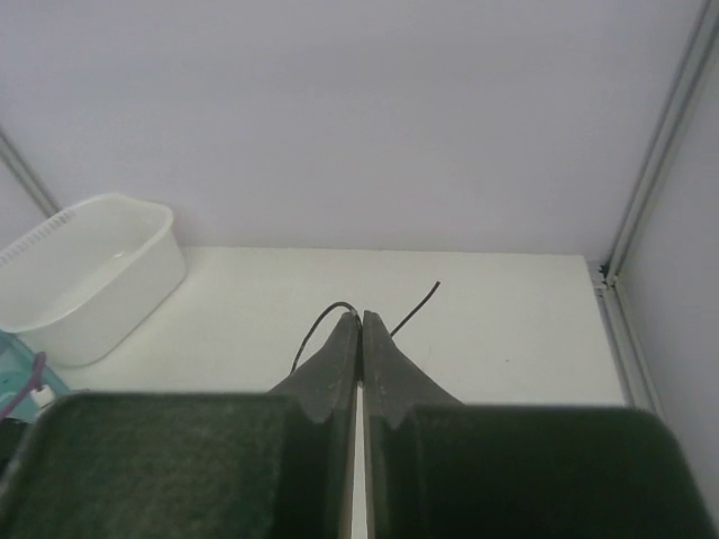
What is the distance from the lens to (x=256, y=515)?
0.029 m

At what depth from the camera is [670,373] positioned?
0.672 meters

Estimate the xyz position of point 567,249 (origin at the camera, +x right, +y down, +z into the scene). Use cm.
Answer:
(41.8, -3.6, 89.4)

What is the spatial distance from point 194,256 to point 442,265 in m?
0.553

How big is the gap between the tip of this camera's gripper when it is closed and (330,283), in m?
0.755

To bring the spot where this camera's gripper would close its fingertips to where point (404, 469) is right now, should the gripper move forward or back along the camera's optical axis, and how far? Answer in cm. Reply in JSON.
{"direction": "back", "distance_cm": 10.9}

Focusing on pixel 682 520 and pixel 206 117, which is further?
pixel 206 117

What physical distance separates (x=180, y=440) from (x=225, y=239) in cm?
102.1

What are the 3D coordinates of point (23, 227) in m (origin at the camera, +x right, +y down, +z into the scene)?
(-0.746, -0.087, 0.956)

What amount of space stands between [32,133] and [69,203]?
17.4 centimetres

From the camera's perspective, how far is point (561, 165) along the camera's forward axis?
766 mm

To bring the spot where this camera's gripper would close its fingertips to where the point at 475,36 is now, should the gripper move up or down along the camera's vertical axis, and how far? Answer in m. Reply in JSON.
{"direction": "up", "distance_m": 0.354}

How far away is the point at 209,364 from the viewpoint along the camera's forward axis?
0.773 meters

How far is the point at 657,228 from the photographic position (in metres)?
0.732

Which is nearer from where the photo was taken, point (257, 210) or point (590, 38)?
point (590, 38)

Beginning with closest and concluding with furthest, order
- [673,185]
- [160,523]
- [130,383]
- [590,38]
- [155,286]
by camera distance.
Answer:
[160,523], [590,38], [673,185], [130,383], [155,286]

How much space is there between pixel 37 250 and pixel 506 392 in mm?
937

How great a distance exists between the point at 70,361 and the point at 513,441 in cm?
91.8

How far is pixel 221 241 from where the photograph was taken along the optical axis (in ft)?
3.318

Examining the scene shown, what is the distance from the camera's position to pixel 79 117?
2.724 ft

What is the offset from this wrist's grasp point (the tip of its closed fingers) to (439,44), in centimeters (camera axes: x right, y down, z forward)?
(11.7, -35.0, 50.6)

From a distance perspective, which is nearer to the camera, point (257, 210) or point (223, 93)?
point (223, 93)

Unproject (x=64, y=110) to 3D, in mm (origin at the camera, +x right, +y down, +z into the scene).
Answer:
(-563, -295, 825)

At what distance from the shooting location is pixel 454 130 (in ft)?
2.457

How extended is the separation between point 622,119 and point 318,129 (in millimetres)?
499

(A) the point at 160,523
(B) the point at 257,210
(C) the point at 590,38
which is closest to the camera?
(A) the point at 160,523

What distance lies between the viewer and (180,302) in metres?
0.896
